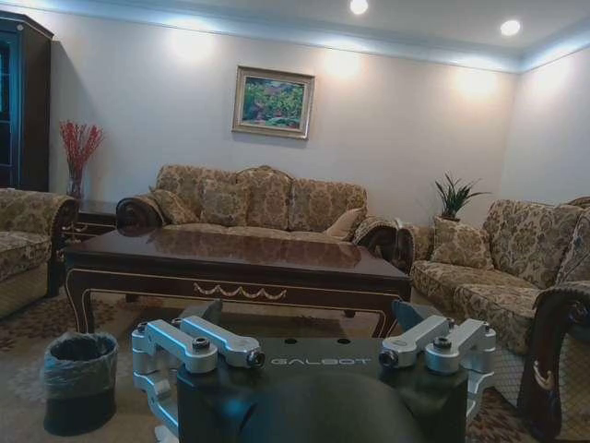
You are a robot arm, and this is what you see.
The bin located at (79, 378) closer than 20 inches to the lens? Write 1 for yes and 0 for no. 0
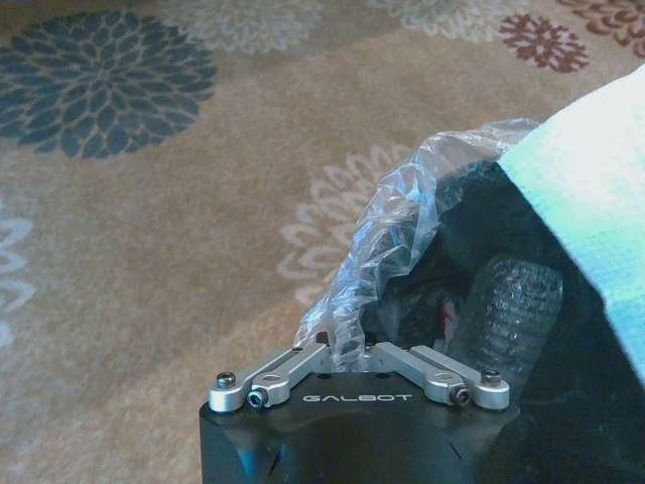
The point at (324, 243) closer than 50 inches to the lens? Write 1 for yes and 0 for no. 1
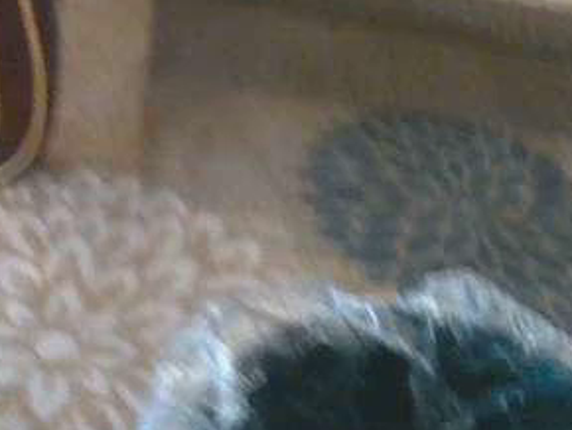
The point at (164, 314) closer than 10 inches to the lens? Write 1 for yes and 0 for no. 0
